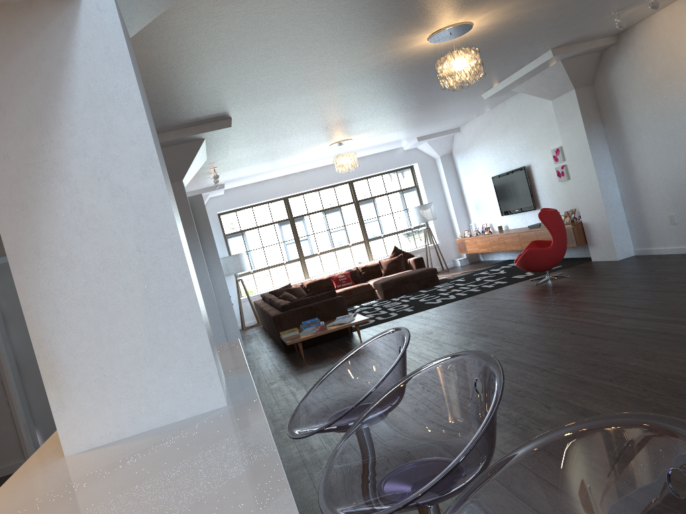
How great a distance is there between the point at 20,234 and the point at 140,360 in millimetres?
625

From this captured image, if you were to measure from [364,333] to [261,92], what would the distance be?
11.9 ft

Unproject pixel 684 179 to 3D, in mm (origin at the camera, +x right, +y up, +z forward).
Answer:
(4260, 964, 7401)

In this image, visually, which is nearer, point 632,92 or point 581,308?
point 581,308

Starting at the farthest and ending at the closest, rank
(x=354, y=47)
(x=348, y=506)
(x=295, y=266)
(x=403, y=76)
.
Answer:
(x=295, y=266) > (x=403, y=76) > (x=354, y=47) > (x=348, y=506)

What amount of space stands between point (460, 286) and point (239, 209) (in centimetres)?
551

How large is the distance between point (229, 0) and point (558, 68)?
19.8ft

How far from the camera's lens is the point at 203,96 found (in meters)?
5.63

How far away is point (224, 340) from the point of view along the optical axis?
7373 millimetres

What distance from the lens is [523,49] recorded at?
719 centimetres

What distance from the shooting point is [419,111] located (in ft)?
31.4

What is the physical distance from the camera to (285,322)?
8.23 meters

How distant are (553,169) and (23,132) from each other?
920 centimetres

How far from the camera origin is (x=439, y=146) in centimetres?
1332

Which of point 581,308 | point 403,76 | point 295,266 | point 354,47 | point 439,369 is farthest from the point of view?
point 295,266

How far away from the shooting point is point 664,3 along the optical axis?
681 centimetres

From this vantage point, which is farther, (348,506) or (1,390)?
(1,390)

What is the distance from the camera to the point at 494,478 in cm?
99

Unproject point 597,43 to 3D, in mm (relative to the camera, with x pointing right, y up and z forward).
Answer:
(3324, 2790, 7768)

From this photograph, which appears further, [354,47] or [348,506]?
[354,47]

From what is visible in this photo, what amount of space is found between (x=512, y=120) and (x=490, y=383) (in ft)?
33.6

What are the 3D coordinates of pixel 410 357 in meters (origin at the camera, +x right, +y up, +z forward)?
(0.68, -1.02, 6.04)

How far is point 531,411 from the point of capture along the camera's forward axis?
3.74 metres
